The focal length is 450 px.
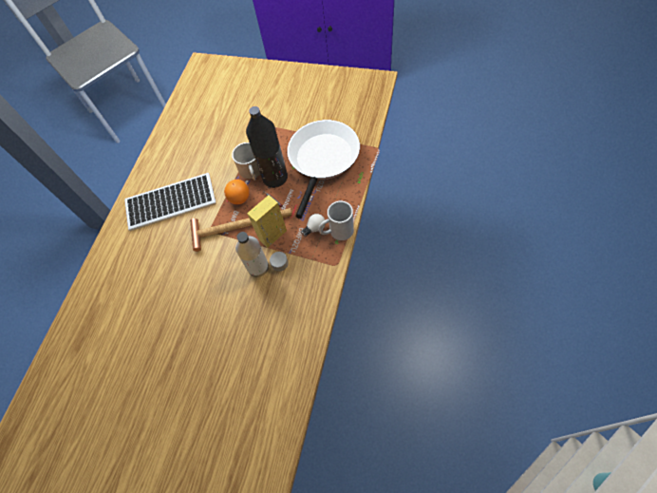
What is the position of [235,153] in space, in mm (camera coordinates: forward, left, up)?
(1522, 311, 312)

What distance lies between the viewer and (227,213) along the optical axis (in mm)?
1488

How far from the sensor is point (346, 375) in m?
2.09

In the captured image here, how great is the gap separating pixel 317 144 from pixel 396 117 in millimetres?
1350

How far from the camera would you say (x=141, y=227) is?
148.9 cm

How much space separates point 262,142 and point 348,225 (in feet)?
1.15

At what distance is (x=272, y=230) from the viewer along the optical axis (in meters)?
1.37

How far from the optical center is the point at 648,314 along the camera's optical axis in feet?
6.95

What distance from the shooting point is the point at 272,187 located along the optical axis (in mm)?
1518

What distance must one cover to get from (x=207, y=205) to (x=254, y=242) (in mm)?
339

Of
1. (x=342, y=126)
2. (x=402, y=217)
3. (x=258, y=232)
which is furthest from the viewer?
(x=402, y=217)

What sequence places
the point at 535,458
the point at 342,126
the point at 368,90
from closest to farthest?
1. the point at 342,126
2. the point at 368,90
3. the point at 535,458

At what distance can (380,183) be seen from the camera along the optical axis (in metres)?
2.57

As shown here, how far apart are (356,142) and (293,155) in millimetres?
215

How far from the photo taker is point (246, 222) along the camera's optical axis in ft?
4.71

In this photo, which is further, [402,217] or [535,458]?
[402,217]

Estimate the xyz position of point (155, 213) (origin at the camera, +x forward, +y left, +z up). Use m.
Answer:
(1.493, 0.577, 0.111)

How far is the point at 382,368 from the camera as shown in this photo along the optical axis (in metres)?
2.10

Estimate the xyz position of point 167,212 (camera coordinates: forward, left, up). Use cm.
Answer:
(149.0, 53.4, 11.4)

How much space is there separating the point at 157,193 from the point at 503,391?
64.85 inches

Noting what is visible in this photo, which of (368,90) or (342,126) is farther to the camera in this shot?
(368,90)

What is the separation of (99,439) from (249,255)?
0.64m

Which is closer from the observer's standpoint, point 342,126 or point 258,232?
point 258,232
